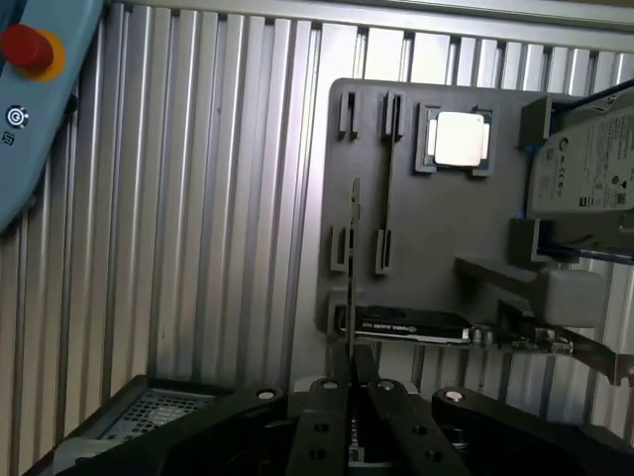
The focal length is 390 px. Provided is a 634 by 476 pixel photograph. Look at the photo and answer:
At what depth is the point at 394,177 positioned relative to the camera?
329 mm

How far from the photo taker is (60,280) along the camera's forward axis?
339 mm

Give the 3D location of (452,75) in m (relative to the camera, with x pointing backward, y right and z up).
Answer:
(-0.334, 0.117, 0.144)

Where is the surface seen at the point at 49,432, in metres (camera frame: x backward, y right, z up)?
(-0.348, -0.241, -0.172)

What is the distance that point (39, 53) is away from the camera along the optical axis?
0.891 ft

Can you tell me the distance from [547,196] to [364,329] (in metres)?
0.176

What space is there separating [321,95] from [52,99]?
0.208 metres

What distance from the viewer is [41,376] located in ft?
1.130

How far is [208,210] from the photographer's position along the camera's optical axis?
33.8cm

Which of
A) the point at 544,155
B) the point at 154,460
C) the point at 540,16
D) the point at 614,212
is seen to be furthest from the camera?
the point at 540,16

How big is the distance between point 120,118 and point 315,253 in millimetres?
204

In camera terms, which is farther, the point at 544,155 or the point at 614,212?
the point at 544,155

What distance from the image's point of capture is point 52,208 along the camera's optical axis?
33.6 centimetres

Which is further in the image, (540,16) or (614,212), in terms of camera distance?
(540,16)

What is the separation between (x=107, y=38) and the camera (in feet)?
1.075

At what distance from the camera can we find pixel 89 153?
333mm

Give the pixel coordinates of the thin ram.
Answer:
[354,288]

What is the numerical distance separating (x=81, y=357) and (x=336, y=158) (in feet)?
0.934
